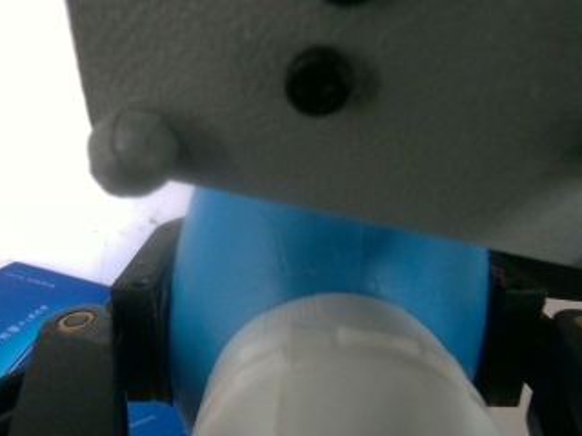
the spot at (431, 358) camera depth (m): 0.055
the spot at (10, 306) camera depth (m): 0.300
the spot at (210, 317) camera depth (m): 0.070
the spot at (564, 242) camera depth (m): 0.053
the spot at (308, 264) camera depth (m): 0.066
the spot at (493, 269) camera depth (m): 0.083
